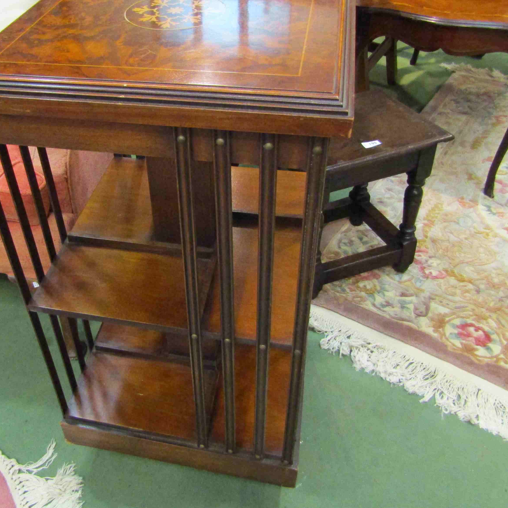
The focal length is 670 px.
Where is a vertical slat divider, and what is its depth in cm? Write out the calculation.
Pixel: (304, 288)
Endpoints: (287, 463), (320, 137)
Apparent span = sqrt((320 - 287)^2 + (463 - 137)^2) = 328 px
True span: about 44.0 cm
Distance = focal length * true span / apparent span = 670 * 44.0 / 328 = 89.9 cm
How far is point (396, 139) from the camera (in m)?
1.39
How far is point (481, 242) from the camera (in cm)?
168.6
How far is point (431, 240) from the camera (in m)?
1.71
